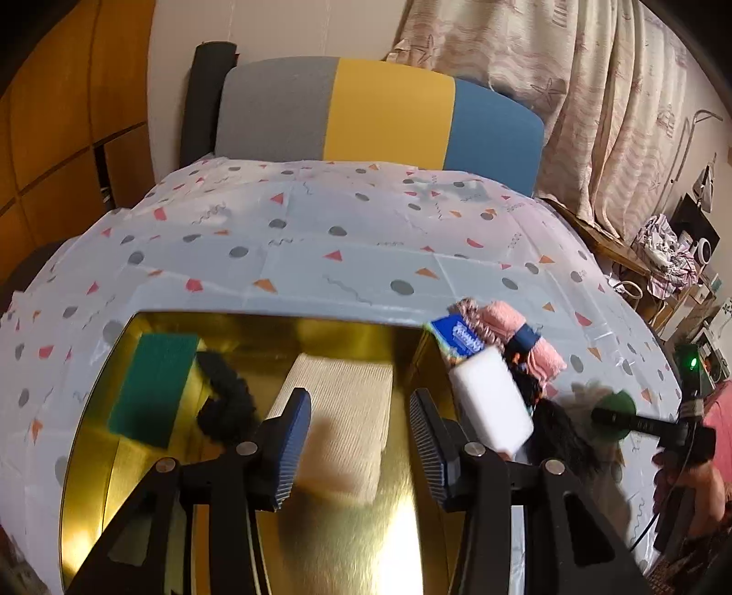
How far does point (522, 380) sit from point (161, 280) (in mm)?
433

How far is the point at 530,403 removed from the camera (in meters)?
0.227

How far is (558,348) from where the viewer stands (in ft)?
1.071

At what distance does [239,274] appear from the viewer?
0.323 metres

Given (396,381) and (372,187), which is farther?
(372,187)

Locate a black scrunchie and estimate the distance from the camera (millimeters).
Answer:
(226, 402), 186 millimeters

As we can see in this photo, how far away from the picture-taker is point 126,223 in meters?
0.373

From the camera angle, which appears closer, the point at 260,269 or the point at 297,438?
the point at 297,438

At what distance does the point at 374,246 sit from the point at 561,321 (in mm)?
327

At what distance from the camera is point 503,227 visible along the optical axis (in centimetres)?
53.0

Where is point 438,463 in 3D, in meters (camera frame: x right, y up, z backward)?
(0.023, -0.042, -0.072)

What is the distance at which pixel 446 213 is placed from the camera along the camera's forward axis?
0.579 meters

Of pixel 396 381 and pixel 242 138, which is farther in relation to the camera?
pixel 242 138

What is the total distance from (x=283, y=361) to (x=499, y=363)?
0.646 ft

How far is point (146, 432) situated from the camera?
0.151 metres

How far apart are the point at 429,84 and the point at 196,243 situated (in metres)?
0.813

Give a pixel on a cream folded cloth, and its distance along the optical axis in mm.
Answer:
[343, 411], 191 mm

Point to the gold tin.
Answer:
[87,411]

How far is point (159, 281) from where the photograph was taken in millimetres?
293

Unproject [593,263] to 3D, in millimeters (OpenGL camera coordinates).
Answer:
(596, 145, -524)
